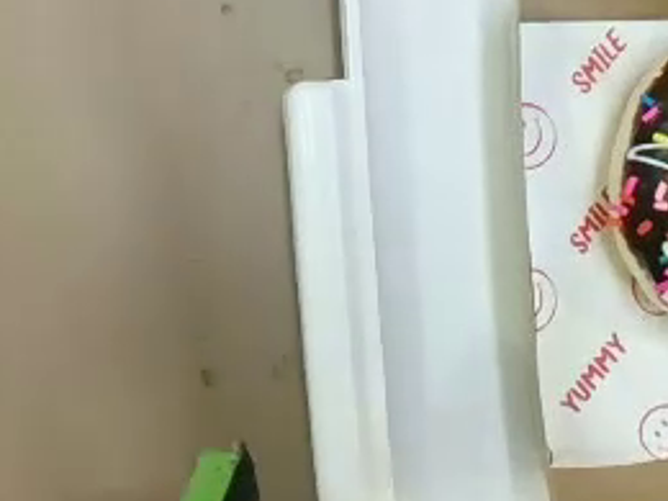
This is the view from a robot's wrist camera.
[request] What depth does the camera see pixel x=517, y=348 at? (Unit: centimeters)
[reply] About 22.9 cm
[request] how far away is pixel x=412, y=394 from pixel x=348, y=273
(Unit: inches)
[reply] About 1.4 in
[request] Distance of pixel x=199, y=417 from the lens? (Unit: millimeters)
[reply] About 237 mm
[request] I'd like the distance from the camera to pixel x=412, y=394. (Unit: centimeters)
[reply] About 22.9 cm
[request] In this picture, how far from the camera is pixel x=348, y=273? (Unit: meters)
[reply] About 0.218 m
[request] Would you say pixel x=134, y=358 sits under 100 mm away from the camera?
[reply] No
